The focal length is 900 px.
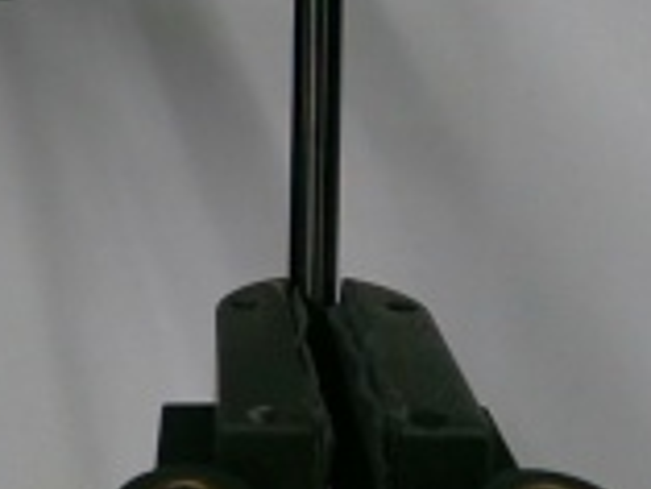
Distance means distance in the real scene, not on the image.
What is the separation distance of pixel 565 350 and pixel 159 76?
13.2 cm

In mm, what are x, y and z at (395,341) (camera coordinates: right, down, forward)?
(7, 10, 92)

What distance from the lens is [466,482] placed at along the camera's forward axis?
7.6 centimetres

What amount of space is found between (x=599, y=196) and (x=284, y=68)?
91 millimetres

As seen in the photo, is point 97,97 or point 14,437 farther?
point 97,97

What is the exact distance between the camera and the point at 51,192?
0.234 meters

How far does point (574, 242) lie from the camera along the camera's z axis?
0.750 ft

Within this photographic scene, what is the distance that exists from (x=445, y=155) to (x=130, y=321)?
93 millimetres

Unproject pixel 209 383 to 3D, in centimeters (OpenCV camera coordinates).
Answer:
(-2.7, 3.2, 20.6)

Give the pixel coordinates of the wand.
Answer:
(313, 39)

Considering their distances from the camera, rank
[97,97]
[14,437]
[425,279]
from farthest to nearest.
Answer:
[97,97] > [425,279] > [14,437]

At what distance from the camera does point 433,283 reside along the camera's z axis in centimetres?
22.2

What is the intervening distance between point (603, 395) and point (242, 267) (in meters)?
0.088

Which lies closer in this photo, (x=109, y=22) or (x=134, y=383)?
(x=134, y=383)

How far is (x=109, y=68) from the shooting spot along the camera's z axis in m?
0.257

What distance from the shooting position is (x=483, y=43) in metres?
0.263

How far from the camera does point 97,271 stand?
221 millimetres

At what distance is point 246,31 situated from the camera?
0.265 metres
